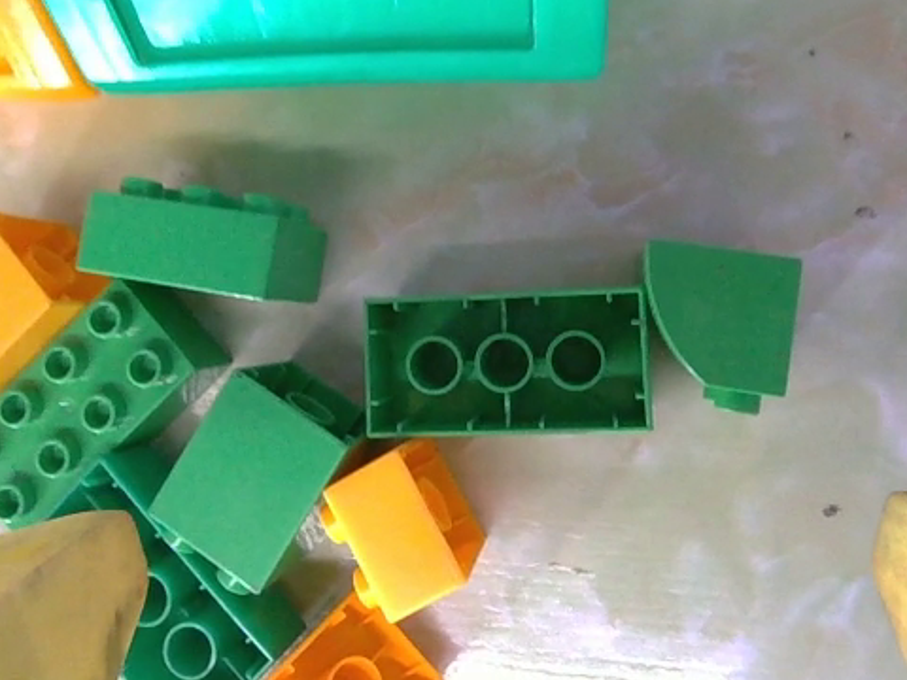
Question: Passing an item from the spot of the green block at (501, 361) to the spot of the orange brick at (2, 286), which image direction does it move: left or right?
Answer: Left.

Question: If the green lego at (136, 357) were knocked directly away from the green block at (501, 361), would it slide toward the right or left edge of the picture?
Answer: Left.

